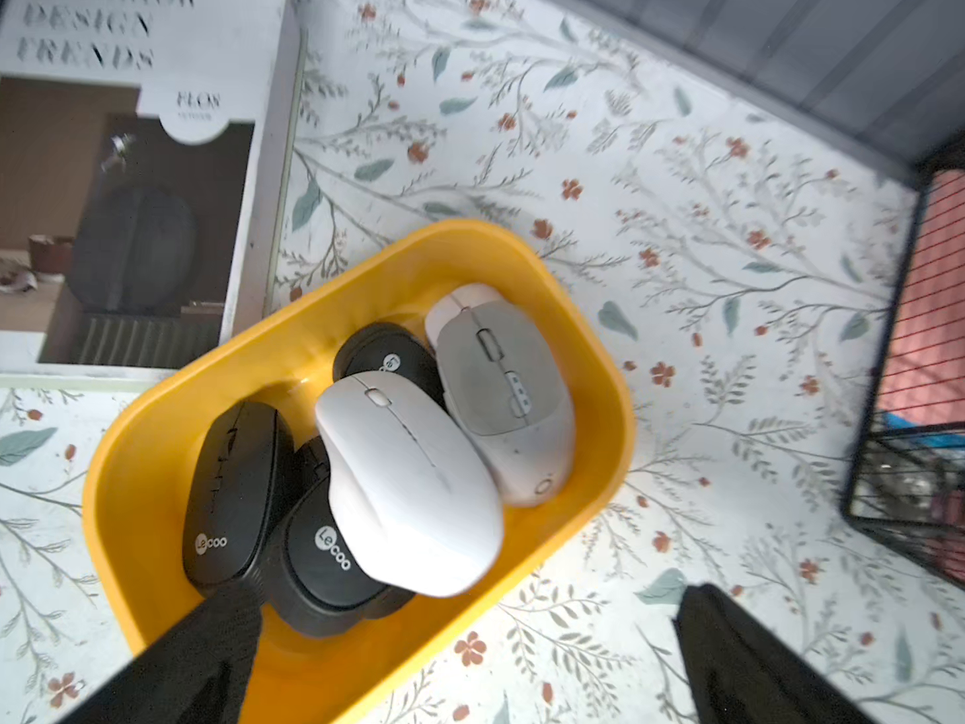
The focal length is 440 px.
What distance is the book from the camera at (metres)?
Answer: 0.248
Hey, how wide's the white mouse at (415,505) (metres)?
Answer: 0.068
